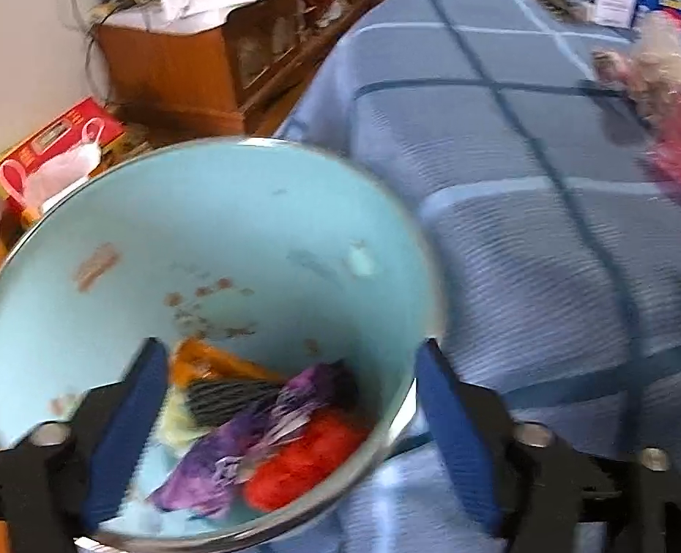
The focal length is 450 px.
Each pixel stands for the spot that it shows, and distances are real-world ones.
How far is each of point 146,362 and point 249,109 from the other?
125.7cm

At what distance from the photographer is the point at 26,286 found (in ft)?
0.67

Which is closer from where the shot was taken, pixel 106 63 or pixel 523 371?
pixel 523 371

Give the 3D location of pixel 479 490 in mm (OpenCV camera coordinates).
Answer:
(26, 40, 74)

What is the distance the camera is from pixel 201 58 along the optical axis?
1068 millimetres

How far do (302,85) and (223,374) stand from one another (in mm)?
1324

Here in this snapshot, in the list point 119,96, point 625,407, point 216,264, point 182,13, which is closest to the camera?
point 625,407

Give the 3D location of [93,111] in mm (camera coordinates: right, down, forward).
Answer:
(-630, -416, 981)

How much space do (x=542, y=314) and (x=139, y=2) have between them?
1314mm

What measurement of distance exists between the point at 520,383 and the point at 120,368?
0.850ft

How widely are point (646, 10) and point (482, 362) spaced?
44.5cm

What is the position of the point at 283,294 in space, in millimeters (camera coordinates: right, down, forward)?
(-43, 13, 338)

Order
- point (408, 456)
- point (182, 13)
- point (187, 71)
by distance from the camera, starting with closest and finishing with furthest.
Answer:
point (408, 456), point (182, 13), point (187, 71)

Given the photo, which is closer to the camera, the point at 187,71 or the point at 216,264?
the point at 216,264

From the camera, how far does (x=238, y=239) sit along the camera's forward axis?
0.31 m

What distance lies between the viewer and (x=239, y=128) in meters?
1.24

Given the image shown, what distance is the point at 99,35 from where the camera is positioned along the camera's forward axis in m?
1.09

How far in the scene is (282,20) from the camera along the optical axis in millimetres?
1249

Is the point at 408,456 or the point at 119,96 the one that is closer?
the point at 408,456

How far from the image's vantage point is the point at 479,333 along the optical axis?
0.18m

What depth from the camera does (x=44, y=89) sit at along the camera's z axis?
101.2 cm

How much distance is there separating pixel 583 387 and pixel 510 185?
0.328 ft

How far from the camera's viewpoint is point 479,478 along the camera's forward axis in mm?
75
